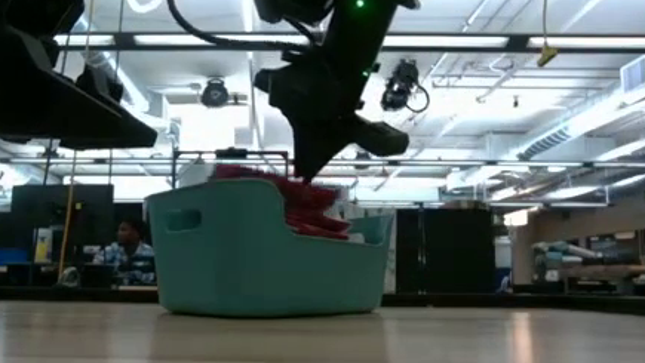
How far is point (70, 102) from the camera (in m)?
0.27
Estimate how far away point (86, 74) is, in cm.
32.6
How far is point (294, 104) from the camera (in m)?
0.44
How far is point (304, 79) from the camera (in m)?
0.45
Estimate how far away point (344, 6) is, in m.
0.45
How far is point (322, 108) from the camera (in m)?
0.43
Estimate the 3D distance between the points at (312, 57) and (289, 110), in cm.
6.9
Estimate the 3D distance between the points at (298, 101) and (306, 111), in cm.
1.6
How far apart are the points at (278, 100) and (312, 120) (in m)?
0.08
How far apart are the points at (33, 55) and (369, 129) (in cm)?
29.7
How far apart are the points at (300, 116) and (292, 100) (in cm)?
1.7
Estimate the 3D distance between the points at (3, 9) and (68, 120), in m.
0.08
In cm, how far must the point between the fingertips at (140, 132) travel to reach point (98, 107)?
3.0
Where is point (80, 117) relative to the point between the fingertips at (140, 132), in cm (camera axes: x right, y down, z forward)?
-2.7, -0.4, -2.2
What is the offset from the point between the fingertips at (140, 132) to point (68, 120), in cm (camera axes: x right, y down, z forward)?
-3.4, -0.2, -2.2
